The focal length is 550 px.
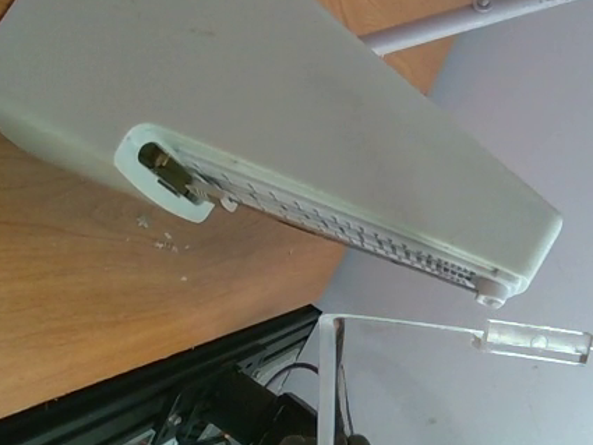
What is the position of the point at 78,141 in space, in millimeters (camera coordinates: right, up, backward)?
(-72, 27, -186)

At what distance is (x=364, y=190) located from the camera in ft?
0.561

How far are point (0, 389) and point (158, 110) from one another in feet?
0.663

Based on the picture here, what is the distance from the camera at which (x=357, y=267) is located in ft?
2.755

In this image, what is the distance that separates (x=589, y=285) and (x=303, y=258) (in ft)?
1.343

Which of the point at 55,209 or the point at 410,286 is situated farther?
the point at 410,286

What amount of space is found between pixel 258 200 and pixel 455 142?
0.075 meters

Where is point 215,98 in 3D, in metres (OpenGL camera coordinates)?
(-0.026, 0.040, -0.182)

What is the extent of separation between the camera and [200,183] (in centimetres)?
21.0

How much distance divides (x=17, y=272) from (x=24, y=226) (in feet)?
0.082

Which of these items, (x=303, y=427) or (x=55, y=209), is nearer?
(x=55, y=209)

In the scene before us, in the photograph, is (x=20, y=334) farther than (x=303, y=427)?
No

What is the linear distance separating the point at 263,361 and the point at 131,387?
0.292 metres

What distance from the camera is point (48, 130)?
19.0 cm

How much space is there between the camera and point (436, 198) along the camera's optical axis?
0.552ft

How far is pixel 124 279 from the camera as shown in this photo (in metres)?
0.347

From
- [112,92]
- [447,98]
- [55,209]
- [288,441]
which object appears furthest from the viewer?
[447,98]

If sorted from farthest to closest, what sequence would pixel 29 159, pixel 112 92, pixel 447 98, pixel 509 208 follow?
1. pixel 447 98
2. pixel 29 159
3. pixel 112 92
4. pixel 509 208

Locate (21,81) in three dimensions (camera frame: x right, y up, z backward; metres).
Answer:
(-0.093, 0.048, -0.192)

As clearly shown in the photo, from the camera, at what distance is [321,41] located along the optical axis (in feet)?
0.595

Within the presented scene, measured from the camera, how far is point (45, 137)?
0.197 m

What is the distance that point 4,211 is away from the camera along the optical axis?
240 mm

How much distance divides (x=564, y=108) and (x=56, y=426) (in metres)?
0.727
